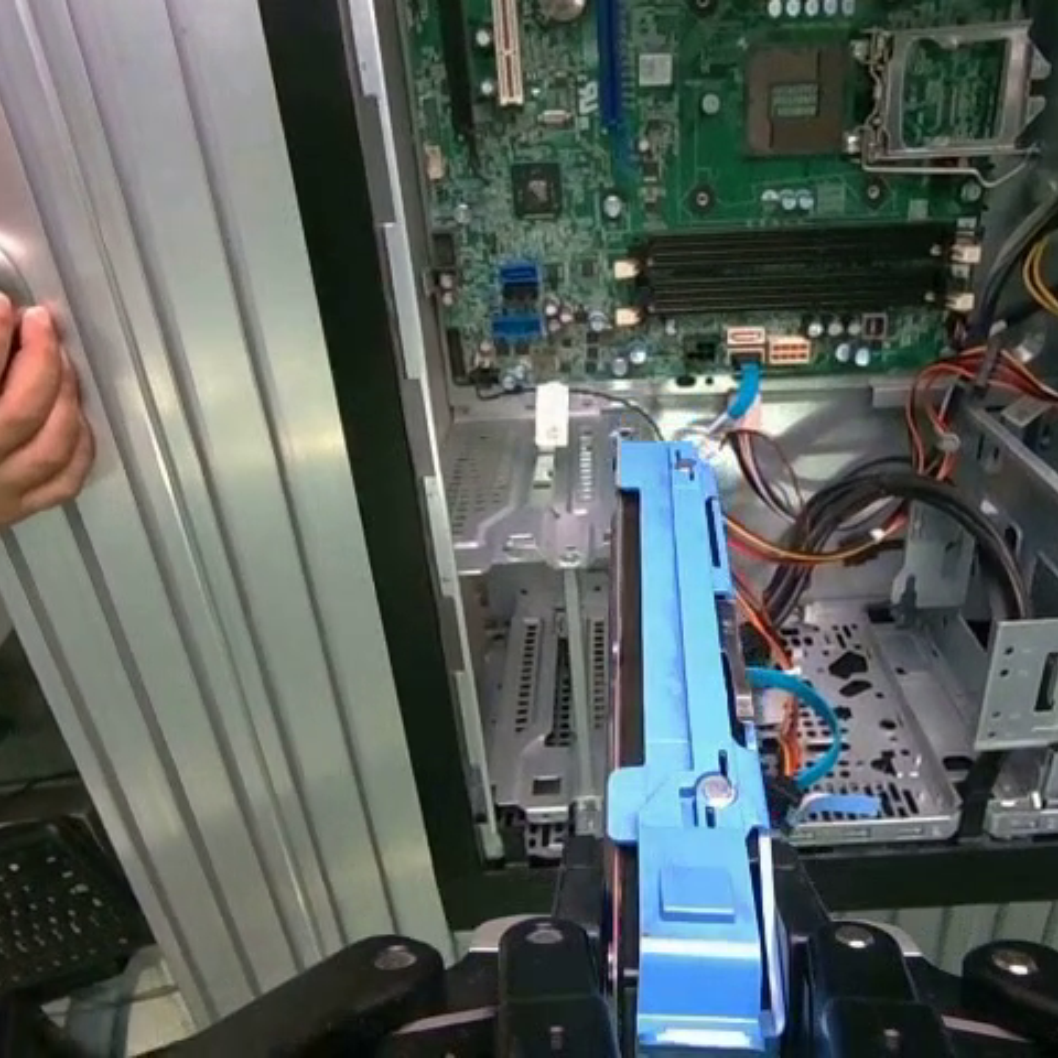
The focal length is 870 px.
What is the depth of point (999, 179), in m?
0.377
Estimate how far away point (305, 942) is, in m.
0.638
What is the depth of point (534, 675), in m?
0.435
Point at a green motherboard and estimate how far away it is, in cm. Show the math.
Location: (657, 208)
Edges: (428, 192), (984, 192)
Apparent size = 984 − 428 = 556 px
Real size ≈ 24.3 cm
Depth = focal length × real size ÷ apparent size = 870 × 24.3 ÷ 556 = 38.0 cm
